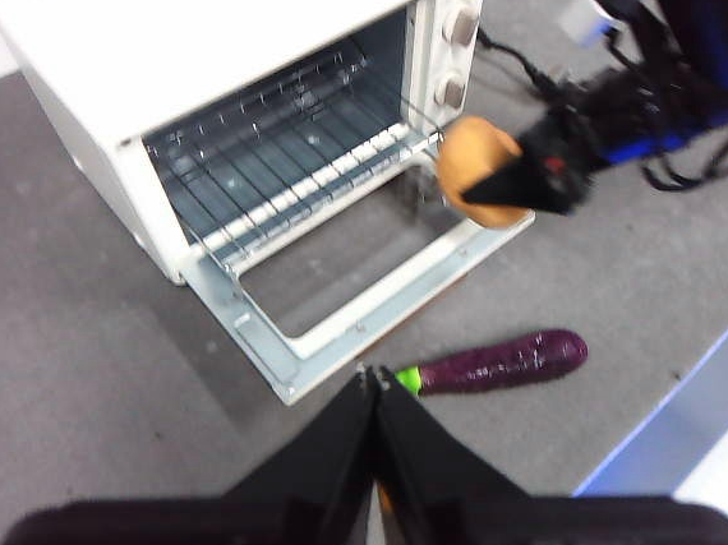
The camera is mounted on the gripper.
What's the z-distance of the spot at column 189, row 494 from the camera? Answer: 44.9cm
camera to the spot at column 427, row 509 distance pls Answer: 7.0cm
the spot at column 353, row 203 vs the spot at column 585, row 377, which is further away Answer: the spot at column 353, row 203
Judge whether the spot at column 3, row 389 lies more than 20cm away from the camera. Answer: yes
